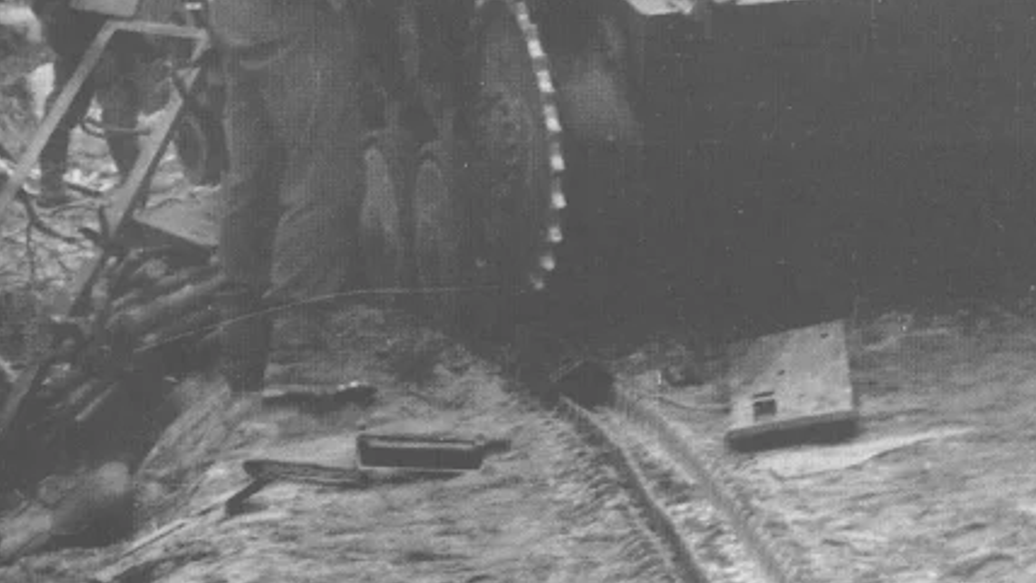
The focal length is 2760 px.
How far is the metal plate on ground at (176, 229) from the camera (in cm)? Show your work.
Opposite edges: (131, 224), (219, 224)
Physical size ≈ 31.0 cm
Size in the image = 219 - 131 = 88 px
Distance from the camera = focal length × physical size / size in the image = 2760 × 31.0 / 88 = 972.3 cm
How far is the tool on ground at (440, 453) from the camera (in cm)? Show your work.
Opposite edges: (355, 448), (506, 450)
Physical size ≈ 38.7 cm
Size in the image = √((506 - 355)² + (450 - 448)²) = 151 px
Distance from the camera = focal length × physical size / size in the image = 2760 × 38.7 / 151 = 707.4 cm
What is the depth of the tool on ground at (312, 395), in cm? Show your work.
Opposite edges: (261, 396), (377, 394)
Physical size ≈ 33.3 cm
Size in the image = √((377 - 261)² + (396 - 394)²) = 116 px
Distance from the camera = focal length × physical size / size in the image = 2760 × 33.3 / 116 = 792.3 cm
